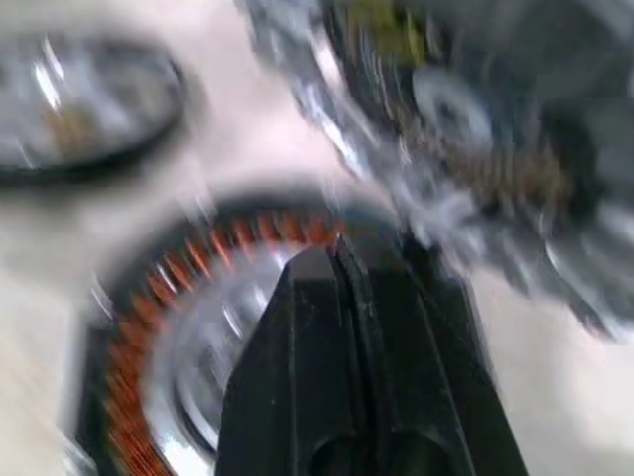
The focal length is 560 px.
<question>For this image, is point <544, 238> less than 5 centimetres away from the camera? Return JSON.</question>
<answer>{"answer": false}</answer>
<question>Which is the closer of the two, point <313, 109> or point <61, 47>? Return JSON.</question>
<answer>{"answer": "point <313, 109>"}</answer>
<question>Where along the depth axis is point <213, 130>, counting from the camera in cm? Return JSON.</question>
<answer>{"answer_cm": 18.1}</answer>
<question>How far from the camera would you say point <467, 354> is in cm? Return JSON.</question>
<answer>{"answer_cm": 6.8}</answer>
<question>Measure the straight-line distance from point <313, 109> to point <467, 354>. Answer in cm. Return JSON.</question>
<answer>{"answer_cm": 5.9}</answer>
